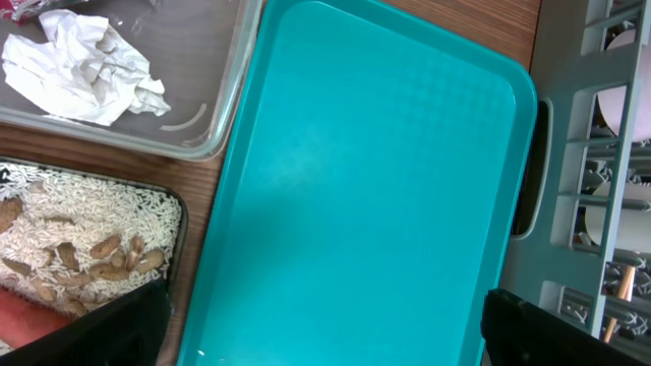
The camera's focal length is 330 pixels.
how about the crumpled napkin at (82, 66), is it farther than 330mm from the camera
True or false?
False.
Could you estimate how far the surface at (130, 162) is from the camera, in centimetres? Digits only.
26.3
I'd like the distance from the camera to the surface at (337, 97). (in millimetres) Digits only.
307
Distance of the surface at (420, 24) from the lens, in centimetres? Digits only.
31.2
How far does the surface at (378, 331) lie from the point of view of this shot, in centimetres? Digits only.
33.0
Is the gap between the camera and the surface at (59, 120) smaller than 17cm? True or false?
False.
